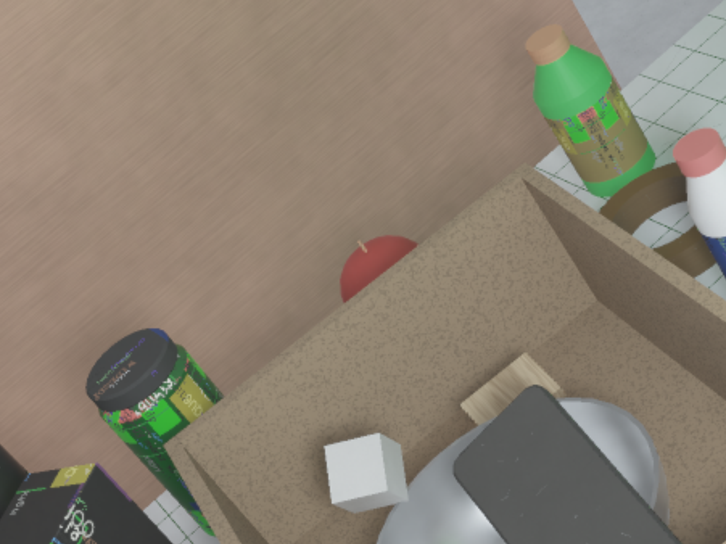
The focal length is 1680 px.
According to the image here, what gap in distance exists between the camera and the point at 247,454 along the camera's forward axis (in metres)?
1.104

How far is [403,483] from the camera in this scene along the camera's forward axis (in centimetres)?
99.3

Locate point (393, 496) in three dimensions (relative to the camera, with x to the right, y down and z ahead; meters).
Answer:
(0.018, 0.131, 0.979)

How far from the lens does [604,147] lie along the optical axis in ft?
4.016

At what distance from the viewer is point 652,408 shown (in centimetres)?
104.6

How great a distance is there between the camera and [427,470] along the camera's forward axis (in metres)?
1.003

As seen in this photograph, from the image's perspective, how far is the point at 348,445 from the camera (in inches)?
38.62

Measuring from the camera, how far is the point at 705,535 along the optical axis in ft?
3.090

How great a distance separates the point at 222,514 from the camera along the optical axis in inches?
39.35

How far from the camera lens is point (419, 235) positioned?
1704 millimetres
